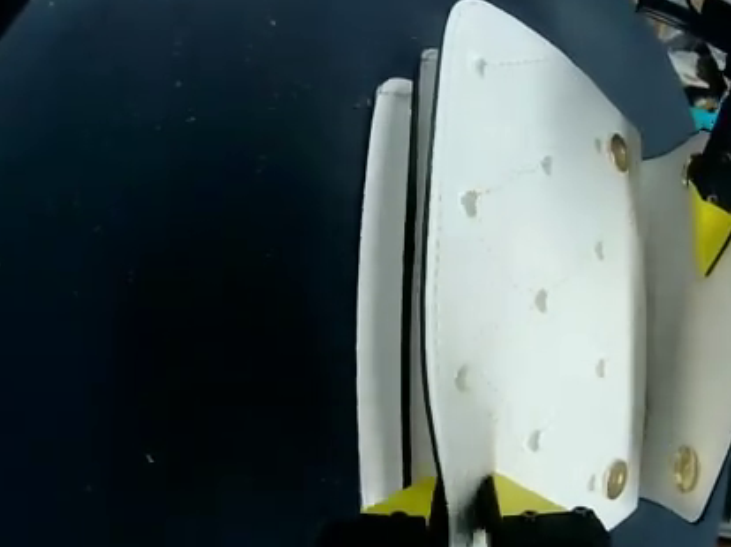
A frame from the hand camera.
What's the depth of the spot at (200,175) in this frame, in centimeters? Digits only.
12.7
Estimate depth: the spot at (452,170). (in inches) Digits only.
4.0
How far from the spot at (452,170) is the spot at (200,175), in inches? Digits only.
3.5
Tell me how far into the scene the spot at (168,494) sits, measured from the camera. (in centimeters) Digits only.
9.9
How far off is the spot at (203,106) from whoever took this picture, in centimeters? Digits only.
13.1
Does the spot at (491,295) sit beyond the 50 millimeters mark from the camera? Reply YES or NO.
YES
